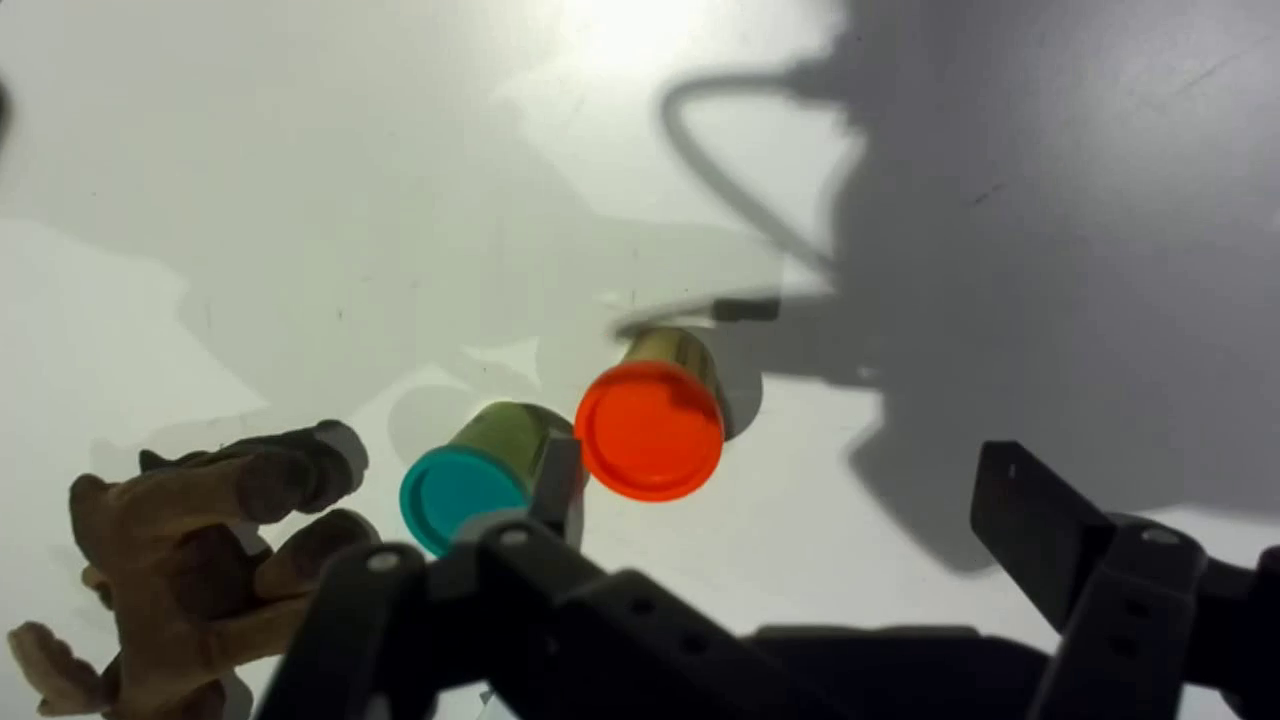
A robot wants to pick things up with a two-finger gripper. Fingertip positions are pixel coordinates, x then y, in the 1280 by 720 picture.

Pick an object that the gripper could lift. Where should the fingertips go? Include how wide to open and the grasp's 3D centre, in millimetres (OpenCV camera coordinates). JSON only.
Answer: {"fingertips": [[569, 367], [754, 427]], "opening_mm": 71, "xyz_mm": [6, 12, 270]}

